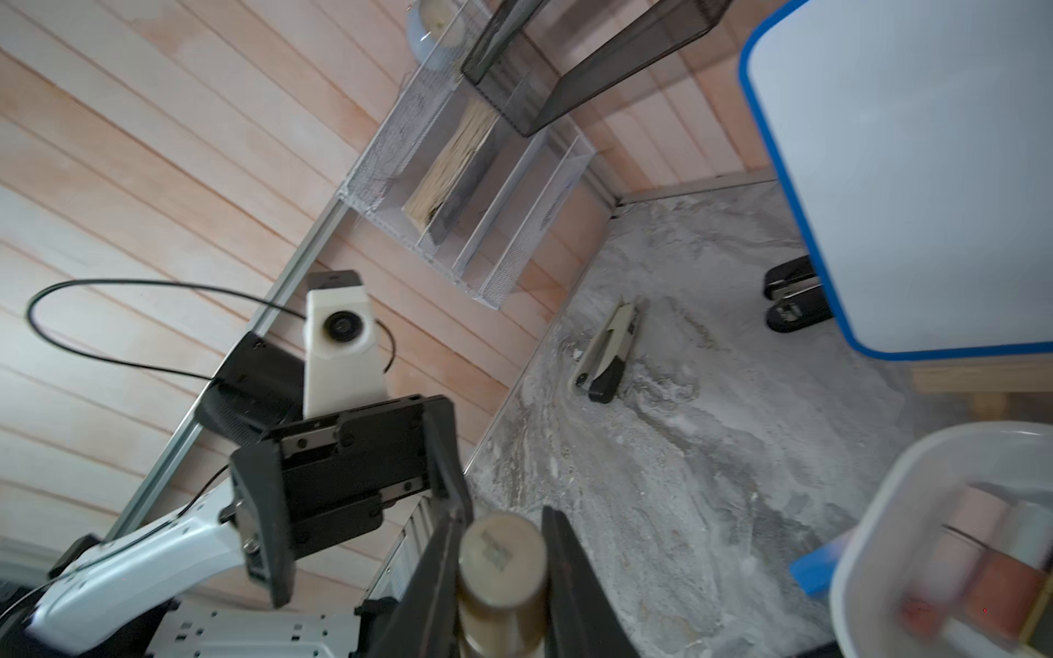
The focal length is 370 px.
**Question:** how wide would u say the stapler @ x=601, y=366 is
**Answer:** 5.7 centimeters

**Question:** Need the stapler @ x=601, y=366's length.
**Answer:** 14.9 centimeters

